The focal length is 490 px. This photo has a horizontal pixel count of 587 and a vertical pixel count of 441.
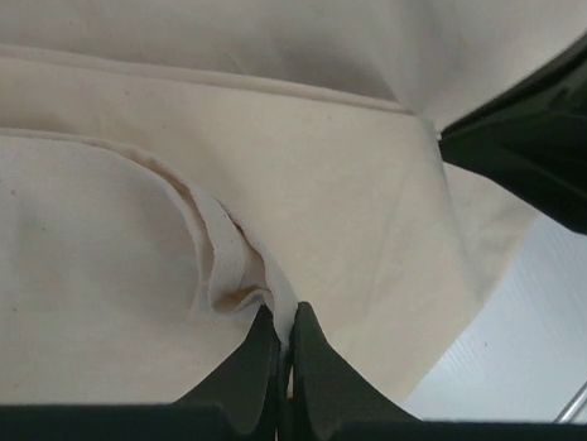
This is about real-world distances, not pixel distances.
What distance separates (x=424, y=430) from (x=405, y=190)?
189 millimetres

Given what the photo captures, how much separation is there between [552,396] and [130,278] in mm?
383

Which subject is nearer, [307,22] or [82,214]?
[82,214]

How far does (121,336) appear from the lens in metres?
0.186

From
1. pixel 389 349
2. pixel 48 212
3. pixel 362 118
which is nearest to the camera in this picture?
pixel 48 212

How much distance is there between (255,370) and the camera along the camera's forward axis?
89 millimetres

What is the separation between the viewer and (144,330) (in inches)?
7.36

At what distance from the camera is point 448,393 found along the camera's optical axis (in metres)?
0.342

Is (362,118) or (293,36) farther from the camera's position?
(293,36)

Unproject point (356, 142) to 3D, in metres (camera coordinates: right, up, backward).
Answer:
(0.025, 0.031, -0.200)

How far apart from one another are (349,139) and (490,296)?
192 mm

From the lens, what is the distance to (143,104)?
0.570ft

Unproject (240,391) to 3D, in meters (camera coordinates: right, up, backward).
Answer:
(-0.009, -0.028, -0.080)

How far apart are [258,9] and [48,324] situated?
0.150 m

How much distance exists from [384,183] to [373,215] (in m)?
0.014

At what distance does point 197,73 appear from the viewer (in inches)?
7.13

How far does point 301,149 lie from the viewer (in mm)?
194

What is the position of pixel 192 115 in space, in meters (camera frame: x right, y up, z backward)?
(-0.036, 0.038, -0.179)

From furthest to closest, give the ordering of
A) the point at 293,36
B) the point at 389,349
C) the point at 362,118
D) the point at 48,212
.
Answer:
1. the point at 389,349
2. the point at 293,36
3. the point at 362,118
4. the point at 48,212

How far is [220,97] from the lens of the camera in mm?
180

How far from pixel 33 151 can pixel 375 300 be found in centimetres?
15.2

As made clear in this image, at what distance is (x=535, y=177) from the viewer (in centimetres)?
21.1

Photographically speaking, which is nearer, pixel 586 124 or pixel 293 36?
pixel 586 124
